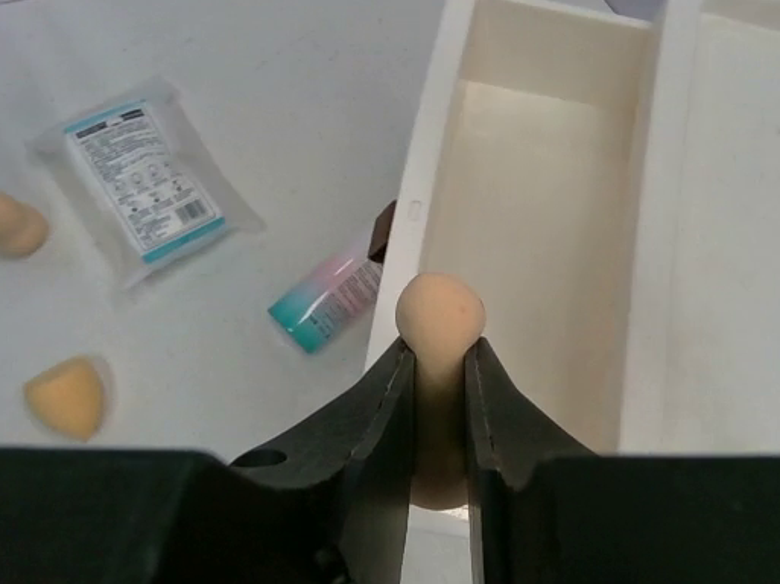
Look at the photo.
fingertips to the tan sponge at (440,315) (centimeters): 1.9
